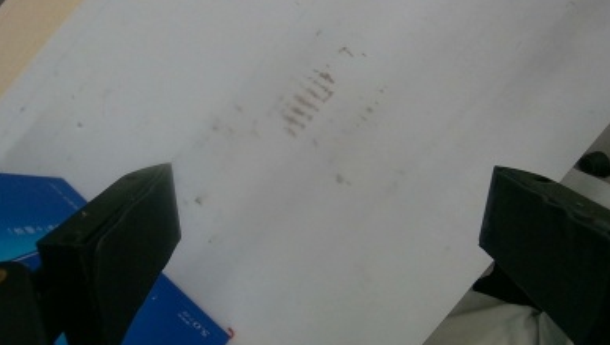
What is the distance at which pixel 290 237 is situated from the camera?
0.34 m

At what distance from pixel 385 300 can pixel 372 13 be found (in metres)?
0.29

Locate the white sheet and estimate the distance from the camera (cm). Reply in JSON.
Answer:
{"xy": [355, 174], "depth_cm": 34.1}

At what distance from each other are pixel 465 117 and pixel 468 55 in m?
0.06

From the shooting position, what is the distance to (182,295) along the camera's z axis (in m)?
0.34

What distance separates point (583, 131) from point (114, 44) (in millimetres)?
485

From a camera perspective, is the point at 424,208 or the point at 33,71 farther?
the point at 33,71

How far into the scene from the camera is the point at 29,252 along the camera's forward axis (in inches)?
9.31

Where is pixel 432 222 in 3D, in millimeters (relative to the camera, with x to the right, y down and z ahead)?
(124, 49, 336)

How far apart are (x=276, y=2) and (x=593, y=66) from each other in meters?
0.32

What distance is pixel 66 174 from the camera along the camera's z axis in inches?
13.99

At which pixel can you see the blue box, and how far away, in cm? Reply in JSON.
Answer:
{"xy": [7, 221], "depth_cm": 24.6}

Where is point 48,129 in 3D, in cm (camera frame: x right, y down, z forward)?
(-27.8, -4.6, 35.9)

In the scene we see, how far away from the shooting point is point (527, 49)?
0.34 m

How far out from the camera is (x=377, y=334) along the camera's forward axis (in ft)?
1.10

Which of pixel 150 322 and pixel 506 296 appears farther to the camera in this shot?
pixel 506 296

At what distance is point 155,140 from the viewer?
1.155 feet

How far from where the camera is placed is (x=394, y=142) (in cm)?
34.1
